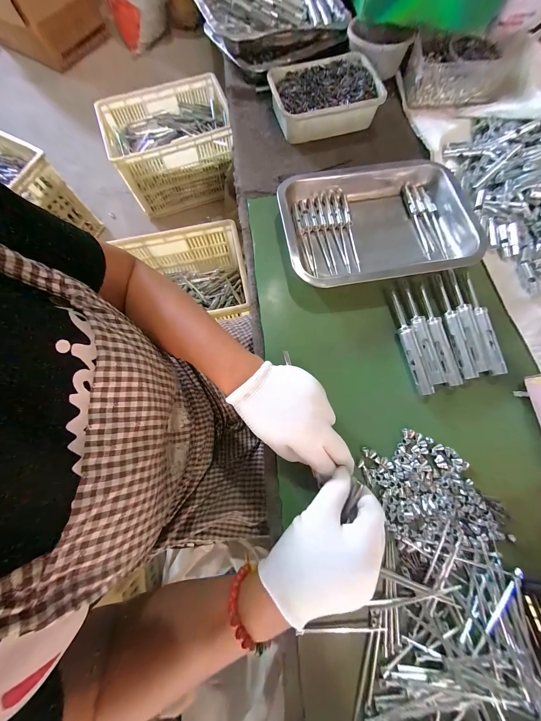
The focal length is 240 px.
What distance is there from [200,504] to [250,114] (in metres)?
0.693

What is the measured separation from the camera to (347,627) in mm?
238

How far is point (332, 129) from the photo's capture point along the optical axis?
0.406 m

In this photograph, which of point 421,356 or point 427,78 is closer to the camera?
point 421,356

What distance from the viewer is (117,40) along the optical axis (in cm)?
108.7

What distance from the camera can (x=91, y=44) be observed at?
3.643 feet

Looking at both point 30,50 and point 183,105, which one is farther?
point 30,50

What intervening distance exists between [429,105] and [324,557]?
69.8 centimetres

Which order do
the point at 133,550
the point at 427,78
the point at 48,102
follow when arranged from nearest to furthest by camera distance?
the point at 133,550 → the point at 427,78 → the point at 48,102

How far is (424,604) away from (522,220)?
0.507 meters

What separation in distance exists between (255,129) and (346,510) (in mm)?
610

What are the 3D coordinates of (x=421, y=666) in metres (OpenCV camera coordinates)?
(0.143, 0.290, 0.227)

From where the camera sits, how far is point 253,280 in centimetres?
35.5

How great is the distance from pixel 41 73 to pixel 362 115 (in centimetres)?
182.4

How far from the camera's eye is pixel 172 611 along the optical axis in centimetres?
23.3

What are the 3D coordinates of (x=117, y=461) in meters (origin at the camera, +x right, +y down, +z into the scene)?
(-0.119, 0.079, 0.186)

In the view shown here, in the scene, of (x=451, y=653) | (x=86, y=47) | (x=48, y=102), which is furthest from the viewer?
(x=48, y=102)

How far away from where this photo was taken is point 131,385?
206mm

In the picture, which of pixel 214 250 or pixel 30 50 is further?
pixel 30 50

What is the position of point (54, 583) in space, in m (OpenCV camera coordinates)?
(-0.132, 0.137, 0.146)

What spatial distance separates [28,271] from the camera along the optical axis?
0.170m

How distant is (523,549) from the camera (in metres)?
0.259

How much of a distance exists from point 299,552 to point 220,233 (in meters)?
0.836
